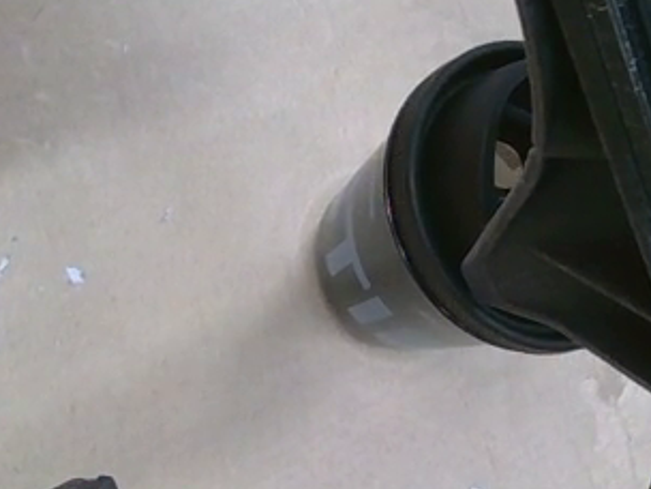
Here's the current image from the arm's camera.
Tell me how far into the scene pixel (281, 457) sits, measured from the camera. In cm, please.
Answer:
31.8 cm or so.
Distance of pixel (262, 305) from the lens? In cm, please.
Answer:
32.9 cm or so.
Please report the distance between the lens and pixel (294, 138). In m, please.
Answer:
Around 0.349 m.
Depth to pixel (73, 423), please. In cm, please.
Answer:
The depth is 29.7 cm.
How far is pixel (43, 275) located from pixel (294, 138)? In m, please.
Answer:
Close to 0.102 m.
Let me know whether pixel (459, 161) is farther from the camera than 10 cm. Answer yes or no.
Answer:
Yes
